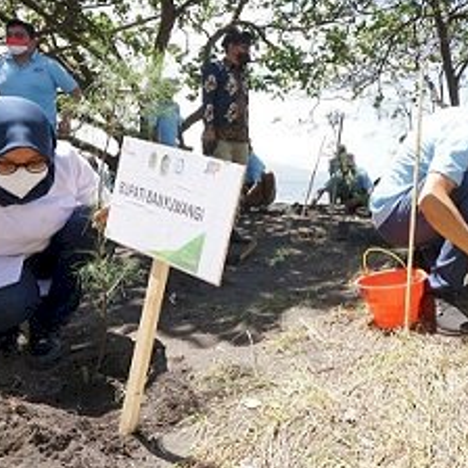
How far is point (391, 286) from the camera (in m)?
2.916
